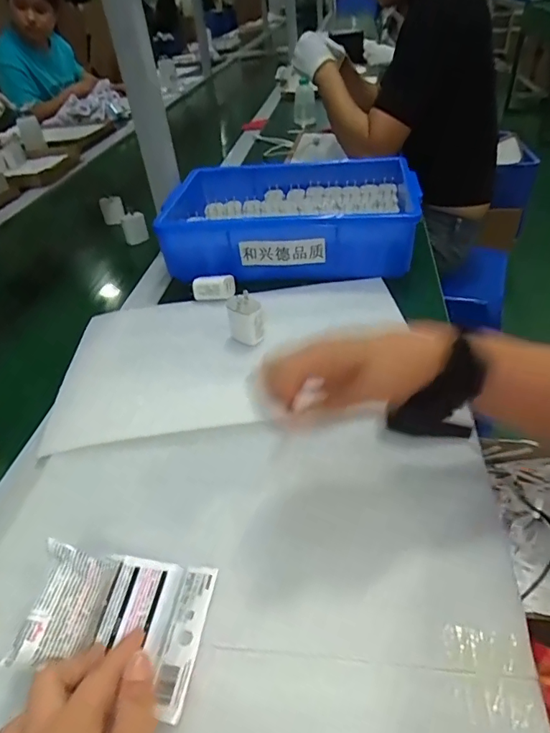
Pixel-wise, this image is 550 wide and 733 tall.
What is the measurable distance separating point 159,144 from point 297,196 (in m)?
0.23

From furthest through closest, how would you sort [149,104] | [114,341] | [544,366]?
[149,104] → [114,341] → [544,366]

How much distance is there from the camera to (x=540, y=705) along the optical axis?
0.927 ft

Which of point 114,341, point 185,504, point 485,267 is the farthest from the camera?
point 485,267

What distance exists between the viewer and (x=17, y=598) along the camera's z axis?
363mm

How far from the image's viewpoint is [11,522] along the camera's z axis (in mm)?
416

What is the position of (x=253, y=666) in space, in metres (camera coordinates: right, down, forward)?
(-0.014, 0.197, 0.311)

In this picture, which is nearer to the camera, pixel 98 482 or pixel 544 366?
pixel 544 366

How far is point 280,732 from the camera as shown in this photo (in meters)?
0.28

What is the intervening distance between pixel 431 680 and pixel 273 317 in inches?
16.99

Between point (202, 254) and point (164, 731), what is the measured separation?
543mm

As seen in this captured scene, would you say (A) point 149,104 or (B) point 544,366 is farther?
(A) point 149,104

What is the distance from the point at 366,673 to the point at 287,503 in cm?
13.3

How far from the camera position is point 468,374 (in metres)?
0.34

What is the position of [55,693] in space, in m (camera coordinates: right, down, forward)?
(-0.128, 0.191, 0.277)

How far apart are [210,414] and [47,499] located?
167 mm

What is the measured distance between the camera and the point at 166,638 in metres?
0.33

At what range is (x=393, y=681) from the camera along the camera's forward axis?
0.979 feet

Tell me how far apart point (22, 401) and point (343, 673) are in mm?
964

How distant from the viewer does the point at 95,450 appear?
456 millimetres

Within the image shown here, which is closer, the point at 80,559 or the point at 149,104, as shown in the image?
the point at 80,559

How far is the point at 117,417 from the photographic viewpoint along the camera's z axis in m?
0.49

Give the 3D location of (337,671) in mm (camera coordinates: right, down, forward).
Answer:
(40, 196, 305)
